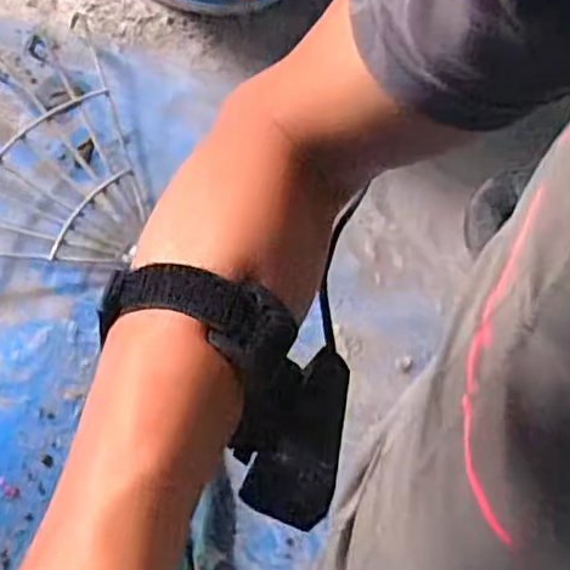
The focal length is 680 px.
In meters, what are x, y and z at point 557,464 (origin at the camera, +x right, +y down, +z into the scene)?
(0.165, 0.105, 0.498)

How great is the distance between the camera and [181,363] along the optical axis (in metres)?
0.248

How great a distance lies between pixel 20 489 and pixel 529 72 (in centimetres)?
53.9

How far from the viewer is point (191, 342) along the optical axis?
0.837 feet

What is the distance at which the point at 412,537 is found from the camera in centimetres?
52.3

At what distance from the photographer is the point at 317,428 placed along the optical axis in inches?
12.03

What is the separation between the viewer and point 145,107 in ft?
2.366

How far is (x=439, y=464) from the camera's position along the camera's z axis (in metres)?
0.513

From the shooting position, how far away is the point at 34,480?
1.993 ft

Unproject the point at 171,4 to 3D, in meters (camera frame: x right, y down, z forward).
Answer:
(-0.135, -0.337, 0.761)

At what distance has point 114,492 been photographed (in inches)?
8.48

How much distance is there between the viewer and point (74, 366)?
630 mm

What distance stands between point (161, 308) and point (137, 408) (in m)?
0.043

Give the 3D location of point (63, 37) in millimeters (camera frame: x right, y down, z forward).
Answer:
(-258, -287, 726)
